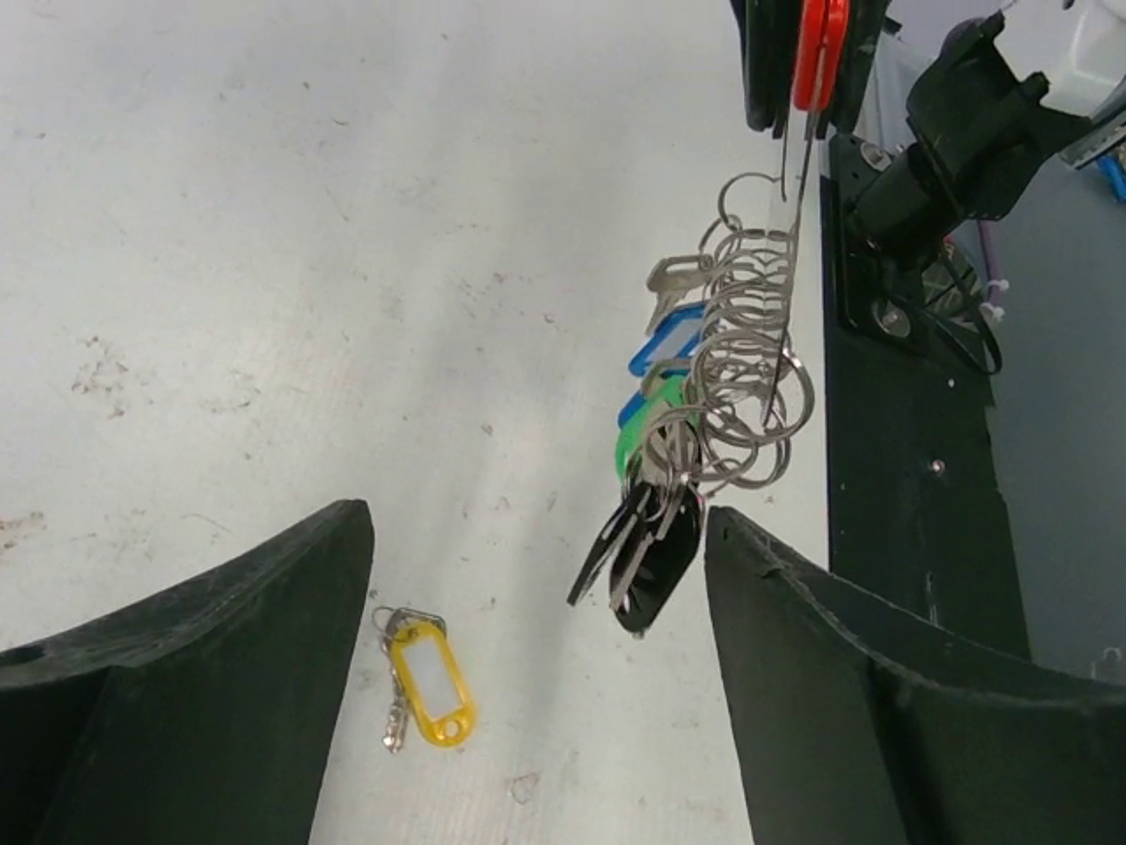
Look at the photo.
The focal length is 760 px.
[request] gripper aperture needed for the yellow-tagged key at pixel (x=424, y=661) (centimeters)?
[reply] 2.2
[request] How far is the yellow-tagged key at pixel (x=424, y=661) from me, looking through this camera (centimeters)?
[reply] 29.7
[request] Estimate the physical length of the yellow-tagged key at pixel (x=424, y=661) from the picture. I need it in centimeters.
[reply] 5.0
